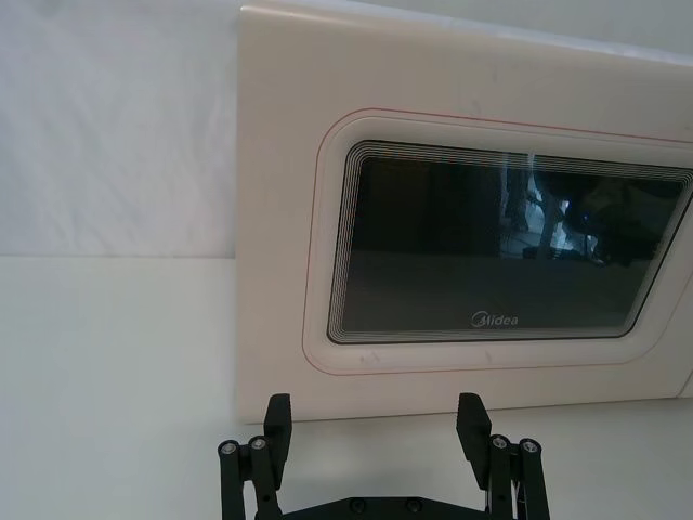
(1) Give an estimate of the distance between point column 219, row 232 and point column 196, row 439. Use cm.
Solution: It comes to 28.8 cm.
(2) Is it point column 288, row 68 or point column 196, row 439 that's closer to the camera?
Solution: Point column 288, row 68, it seems.
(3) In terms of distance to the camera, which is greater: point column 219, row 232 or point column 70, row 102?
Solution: That would be point column 219, row 232.
